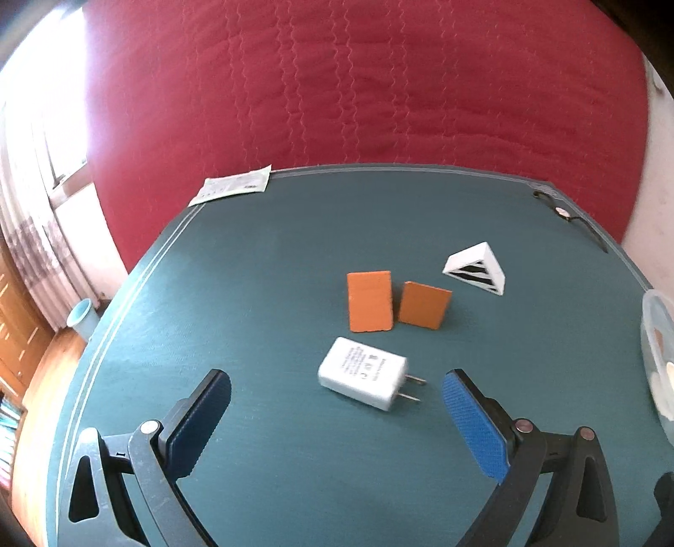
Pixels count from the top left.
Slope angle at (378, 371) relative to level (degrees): 3
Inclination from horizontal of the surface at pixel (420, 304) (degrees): 90
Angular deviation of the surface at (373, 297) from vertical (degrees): 43
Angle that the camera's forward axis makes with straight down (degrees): 50
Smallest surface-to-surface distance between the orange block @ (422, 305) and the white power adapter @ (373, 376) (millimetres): 39
